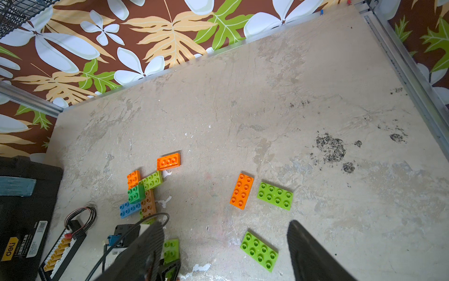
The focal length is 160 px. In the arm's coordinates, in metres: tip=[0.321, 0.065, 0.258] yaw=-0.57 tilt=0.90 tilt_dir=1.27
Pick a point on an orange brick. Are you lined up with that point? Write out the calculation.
Orange brick: at (240, 194)
Going straight down, the gripper lands at: (264, 216)
Error right in the picture ≈ -0.042 m
Error up in the picture ≈ 0.038 m
Picture right, in the arm's axes = (cos(yaw), sin(yaw)) = (cos(-0.57), sin(-0.57)) = (0.842, -0.540)
Picture up, in the arm's axes = (-sin(yaw), cos(yaw)) = (0.540, 0.842)
Move = error right · picture right + error up · picture up = -0.042 · (0.842, -0.540) + 0.038 · (0.540, 0.842) = (-0.015, 0.055) m
Target = tip + move = (0.321, 0.065) + (-0.015, 0.055) = (0.306, 0.120) m
Distance to move = √((-0.015)² + 0.055²) = 0.057 m
Lined up (within 0.02 m)? 0.057 ≥ 0.02, so no
